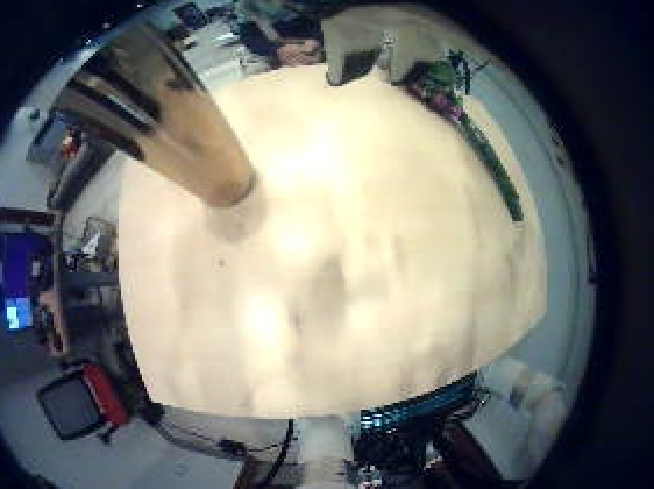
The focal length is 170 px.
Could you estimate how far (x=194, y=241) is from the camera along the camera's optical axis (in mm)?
247

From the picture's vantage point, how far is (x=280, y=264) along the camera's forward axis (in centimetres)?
25.4

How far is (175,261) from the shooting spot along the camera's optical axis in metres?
0.236

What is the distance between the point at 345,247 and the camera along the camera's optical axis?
268mm

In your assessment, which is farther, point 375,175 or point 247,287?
point 375,175

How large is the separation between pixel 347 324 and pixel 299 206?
196 mm

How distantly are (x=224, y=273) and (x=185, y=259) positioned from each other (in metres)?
0.087

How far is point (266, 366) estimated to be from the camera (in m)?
0.222

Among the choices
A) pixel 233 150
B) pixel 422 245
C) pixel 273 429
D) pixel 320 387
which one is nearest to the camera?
pixel 233 150

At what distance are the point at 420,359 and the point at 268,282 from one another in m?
0.286

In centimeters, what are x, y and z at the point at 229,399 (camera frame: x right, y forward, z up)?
(-16.3, 19.9, -27.9)

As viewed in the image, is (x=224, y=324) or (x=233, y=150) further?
(x=224, y=324)

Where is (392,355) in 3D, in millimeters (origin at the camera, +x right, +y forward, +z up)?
(115, 245, -168)

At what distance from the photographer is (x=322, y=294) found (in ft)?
0.828

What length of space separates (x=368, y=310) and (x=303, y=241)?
14.4 centimetres

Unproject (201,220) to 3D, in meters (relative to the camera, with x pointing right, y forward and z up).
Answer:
(-0.212, 0.255, 0.053)

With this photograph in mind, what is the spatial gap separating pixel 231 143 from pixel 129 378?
1762mm

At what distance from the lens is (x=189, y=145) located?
122 mm

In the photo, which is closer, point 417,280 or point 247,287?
point 247,287

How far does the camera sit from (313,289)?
252mm

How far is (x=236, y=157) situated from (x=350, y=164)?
0.181 m

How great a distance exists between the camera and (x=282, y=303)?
0.244m

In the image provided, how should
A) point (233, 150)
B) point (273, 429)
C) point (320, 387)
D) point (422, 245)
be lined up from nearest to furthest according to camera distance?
point (233, 150) < point (320, 387) < point (422, 245) < point (273, 429)
